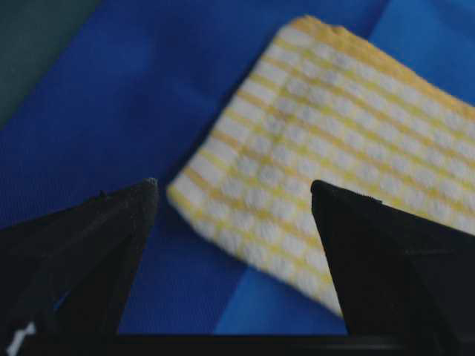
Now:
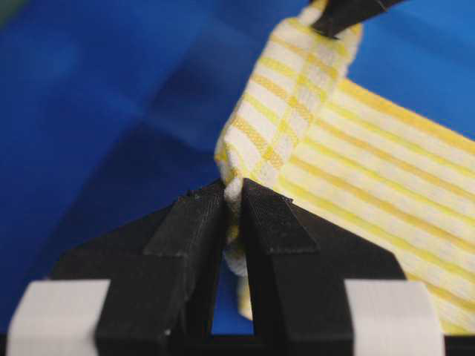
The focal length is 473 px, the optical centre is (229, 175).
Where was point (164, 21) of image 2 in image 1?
[246, 26]
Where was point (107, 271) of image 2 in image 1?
on the gripper
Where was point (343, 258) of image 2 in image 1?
on the gripper
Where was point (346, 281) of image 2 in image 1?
on the gripper
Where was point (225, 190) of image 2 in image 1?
on the gripper
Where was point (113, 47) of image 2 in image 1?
[198, 51]
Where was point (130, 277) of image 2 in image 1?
on the gripper
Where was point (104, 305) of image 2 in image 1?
on the gripper
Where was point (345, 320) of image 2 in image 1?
on the gripper
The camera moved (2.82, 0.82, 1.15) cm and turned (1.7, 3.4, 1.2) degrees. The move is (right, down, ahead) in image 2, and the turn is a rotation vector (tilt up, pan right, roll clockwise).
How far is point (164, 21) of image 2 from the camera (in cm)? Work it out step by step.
Same point in image 1: (246, 26)
Lens distortion: small
Corrected for the turn = (246, 26) rotated by (-1.7, -3.4, -1.2) degrees = (215, 41)
Parallax in x = 215 − 164 = 51 px
Pixels from centre = 215 − 229 = -14 px
Depth = (focal length × move right − pixels from centre × move ahead) / parallax = (473 × 2.82 − (-14) × 1.15) / 51 = (1333.86 − (-16.1)) / 51 = 1349.96 / 51 = 26.5 cm
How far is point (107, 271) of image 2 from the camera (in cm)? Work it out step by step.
Same point in image 1: it moves with the camera, so can't triangulate
Depth by eye ≈ 8.7 cm
